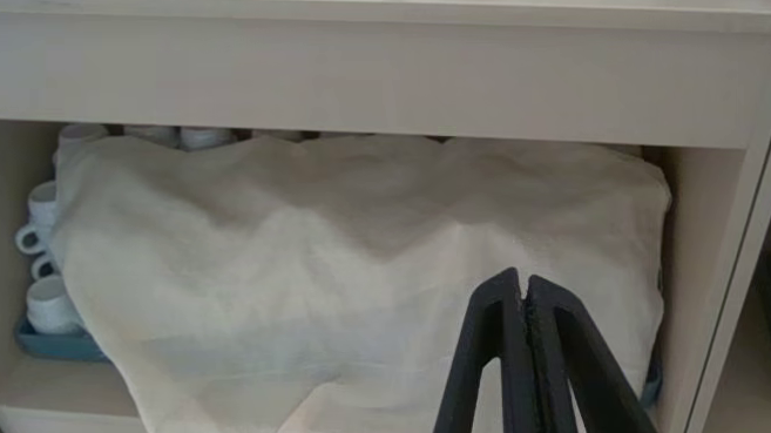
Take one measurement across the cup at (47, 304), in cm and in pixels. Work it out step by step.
Real size ≈ 7.3 cm
Endpoints: (36, 280), (61, 333)
Apparent size = sqrt((61 - 36)^2 + (333 - 280)^2) = 59 px
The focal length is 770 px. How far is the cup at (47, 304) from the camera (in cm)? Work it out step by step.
Distance from the camera = focal length * real size / apparent size = 770 * 7.3 / 59 = 95.3 cm
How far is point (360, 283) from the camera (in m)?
0.84
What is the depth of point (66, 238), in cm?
89.4
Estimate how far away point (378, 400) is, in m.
0.88
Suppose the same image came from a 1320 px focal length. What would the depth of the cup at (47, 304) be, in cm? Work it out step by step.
Distance from the camera = focal length * real size / apparent size = 1320 * 7.3 / 59 = 163.3 cm
